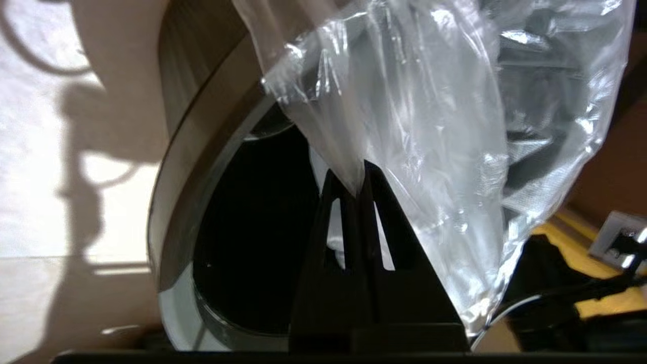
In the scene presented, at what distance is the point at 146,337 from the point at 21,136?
370 mm

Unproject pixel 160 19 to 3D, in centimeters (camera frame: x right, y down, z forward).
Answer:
(-15.2, -15.7, 31.1)

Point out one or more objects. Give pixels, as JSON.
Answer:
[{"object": "bag", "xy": [429, 126]}]

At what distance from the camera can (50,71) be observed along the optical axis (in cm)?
29.4

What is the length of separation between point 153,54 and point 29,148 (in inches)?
5.97

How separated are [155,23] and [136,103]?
8.4 centimetres

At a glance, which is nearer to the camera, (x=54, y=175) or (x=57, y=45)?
(x=57, y=45)

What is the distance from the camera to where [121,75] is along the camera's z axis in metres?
0.321

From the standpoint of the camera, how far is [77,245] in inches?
15.71

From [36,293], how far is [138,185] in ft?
0.640

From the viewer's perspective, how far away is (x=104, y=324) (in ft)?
1.607

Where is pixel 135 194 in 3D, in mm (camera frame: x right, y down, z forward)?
(-225, 12, 397)

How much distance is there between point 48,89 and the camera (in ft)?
0.987

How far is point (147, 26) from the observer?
309 millimetres

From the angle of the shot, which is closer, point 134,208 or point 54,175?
point 54,175

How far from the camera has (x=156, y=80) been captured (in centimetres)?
33.9

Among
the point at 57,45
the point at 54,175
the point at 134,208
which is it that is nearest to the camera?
the point at 57,45

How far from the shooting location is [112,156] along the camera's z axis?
14.21 inches
